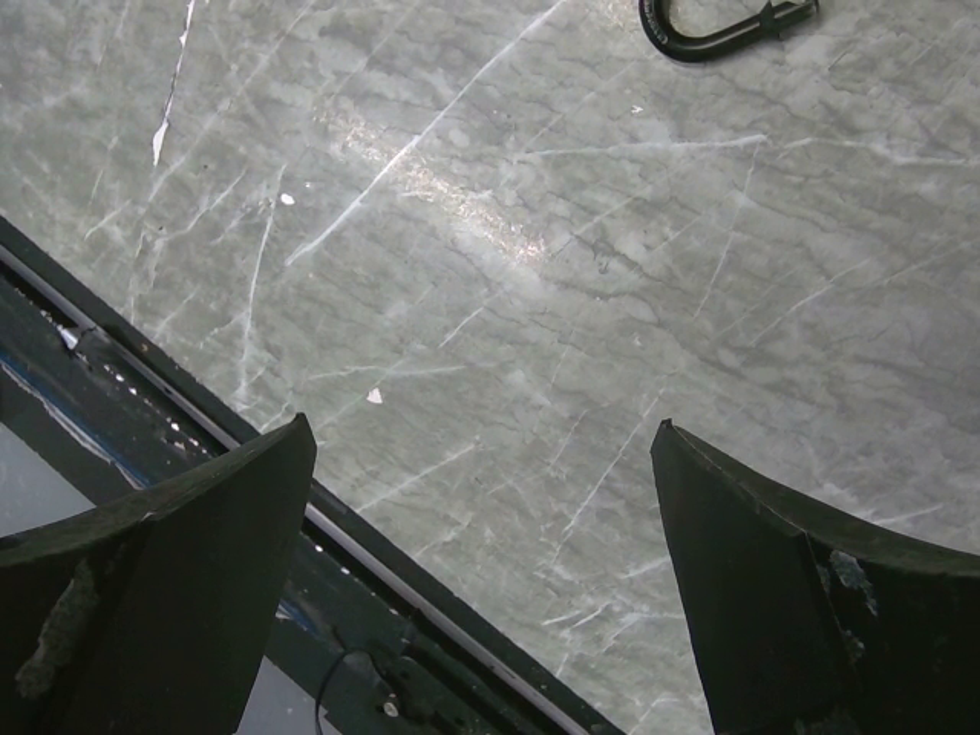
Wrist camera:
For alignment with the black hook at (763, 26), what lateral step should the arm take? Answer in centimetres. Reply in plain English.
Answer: I need to move sideways to line up with the black hook at (763, 26), and the move is 9.0 centimetres to the right.
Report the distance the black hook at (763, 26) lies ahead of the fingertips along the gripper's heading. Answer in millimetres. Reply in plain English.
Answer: To be level with the black hook at (763, 26), the gripper must still advance 128 millimetres.
